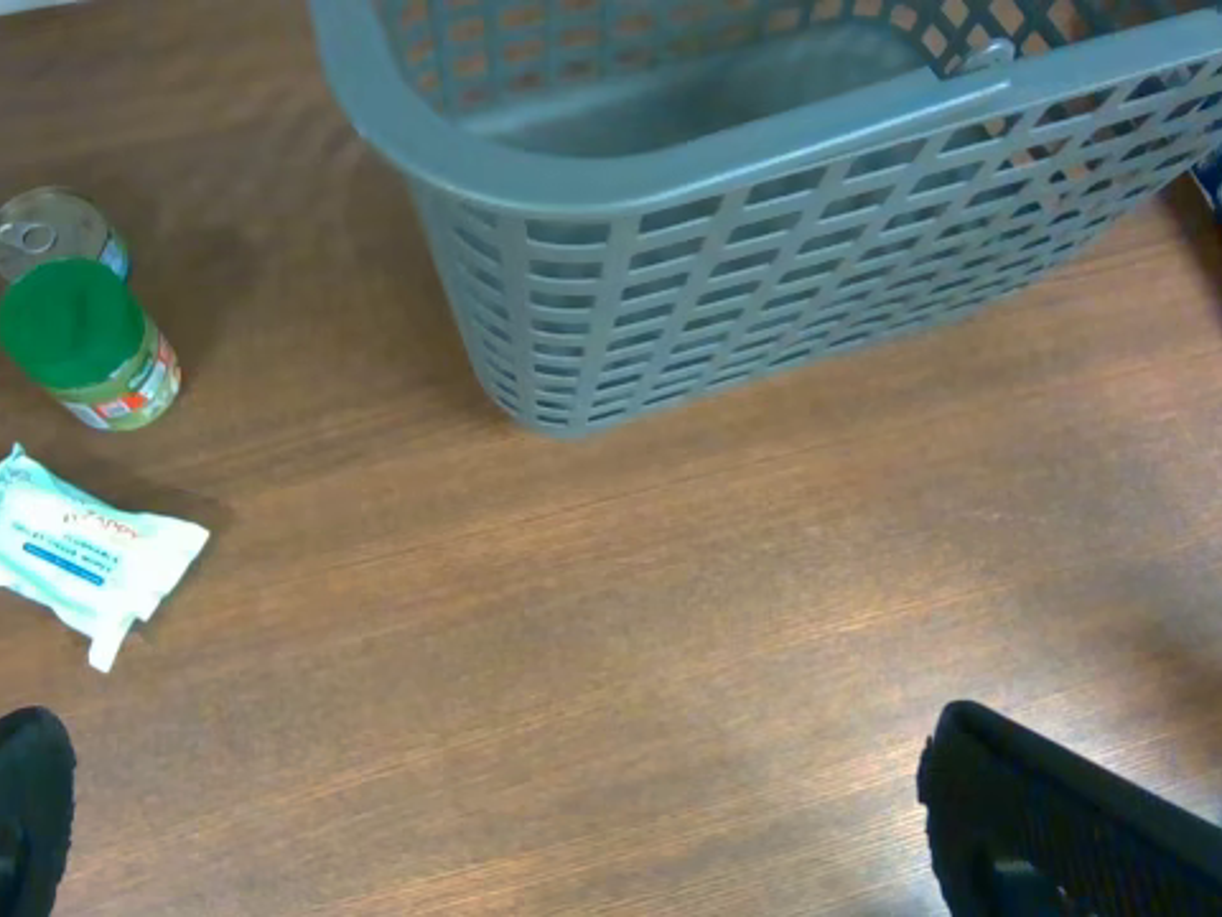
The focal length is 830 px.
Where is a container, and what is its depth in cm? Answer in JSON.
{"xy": [80, 334], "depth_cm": 41.4}
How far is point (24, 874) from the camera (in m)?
0.084
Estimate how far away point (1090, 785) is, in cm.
7.1
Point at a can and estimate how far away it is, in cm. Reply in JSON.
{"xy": [47, 227], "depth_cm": 49.4}
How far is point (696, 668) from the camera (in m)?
0.437
